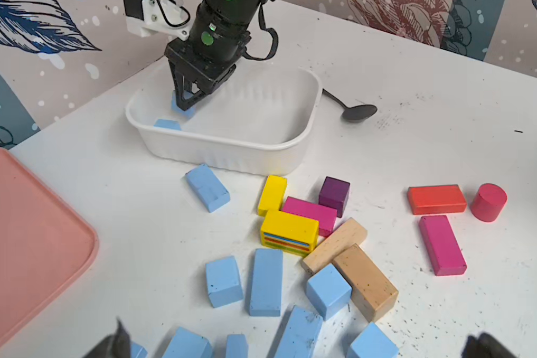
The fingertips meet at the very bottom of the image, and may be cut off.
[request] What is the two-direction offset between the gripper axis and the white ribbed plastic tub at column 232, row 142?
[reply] Shift 0.073 m left and 0.094 m down.
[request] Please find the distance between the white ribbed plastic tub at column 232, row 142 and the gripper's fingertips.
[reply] Around 0.331 m, I'd say.
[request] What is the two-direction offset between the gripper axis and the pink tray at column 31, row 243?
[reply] It's 0.293 m left and 0.180 m down.
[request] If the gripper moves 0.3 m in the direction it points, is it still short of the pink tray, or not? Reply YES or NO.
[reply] NO
